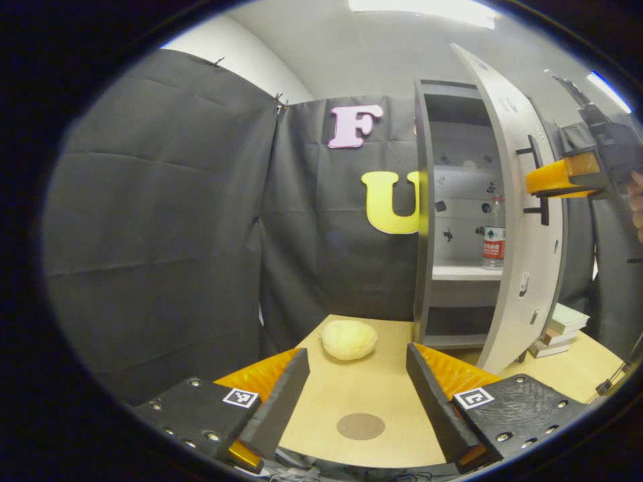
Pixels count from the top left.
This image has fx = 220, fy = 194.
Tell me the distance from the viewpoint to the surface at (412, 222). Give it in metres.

0.826 meters.

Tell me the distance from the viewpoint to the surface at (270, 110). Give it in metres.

1.123 meters.

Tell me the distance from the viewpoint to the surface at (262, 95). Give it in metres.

1.042 meters.

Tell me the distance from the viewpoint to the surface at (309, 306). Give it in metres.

1.017 meters.

